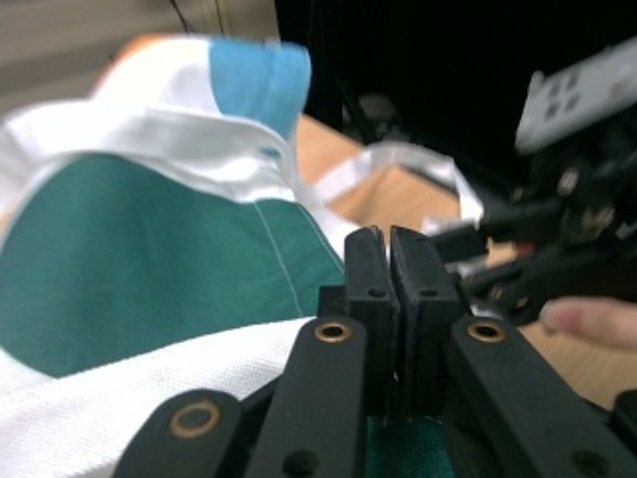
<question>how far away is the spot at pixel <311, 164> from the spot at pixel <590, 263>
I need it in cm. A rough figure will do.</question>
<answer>36 cm</answer>
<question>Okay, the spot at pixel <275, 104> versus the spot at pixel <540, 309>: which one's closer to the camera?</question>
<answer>the spot at pixel <540, 309></answer>
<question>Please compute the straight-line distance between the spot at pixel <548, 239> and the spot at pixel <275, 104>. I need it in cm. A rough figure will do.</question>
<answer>19 cm</answer>
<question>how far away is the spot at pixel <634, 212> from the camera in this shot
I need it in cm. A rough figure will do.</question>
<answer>16 cm</answer>
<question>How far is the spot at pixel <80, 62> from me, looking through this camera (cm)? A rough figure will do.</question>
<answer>130 cm</answer>
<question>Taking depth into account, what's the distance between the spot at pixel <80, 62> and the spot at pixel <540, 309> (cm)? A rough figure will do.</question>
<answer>148 cm</answer>
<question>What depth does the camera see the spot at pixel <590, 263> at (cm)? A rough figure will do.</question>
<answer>17 cm</answer>
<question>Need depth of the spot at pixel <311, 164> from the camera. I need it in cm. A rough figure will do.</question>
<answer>49 cm</answer>
